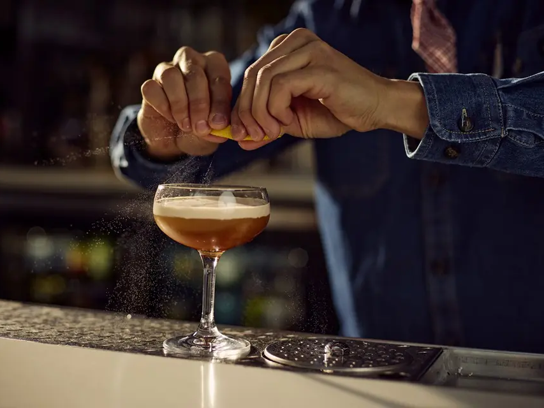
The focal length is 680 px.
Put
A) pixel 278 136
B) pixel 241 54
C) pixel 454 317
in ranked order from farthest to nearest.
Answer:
pixel 241 54 > pixel 454 317 > pixel 278 136

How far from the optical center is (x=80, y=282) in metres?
2.79

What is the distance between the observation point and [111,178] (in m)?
2.84

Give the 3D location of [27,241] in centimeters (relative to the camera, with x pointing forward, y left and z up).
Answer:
(304, 109, -17)

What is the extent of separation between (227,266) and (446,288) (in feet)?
4.07

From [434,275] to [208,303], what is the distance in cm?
69

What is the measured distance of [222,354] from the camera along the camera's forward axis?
77cm

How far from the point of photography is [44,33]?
3.28 meters

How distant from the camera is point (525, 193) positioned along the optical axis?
1.31m

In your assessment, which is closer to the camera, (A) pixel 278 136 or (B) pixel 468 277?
(A) pixel 278 136

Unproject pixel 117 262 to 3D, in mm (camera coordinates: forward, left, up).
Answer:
(1223, 276, -104)

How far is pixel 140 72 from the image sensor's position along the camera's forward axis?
3.08m

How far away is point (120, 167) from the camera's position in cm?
124

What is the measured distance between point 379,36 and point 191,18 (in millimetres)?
1793

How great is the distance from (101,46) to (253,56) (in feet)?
6.16

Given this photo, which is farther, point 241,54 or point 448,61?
point 241,54

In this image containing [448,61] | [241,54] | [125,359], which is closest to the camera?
[125,359]

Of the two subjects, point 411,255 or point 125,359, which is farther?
point 411,255

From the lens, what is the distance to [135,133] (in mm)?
1100

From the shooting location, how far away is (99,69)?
3.20 meters

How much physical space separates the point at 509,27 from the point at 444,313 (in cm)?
58

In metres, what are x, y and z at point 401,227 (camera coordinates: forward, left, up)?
(1.44, -0.27, -0.05)

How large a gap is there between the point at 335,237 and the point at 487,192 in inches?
14.0
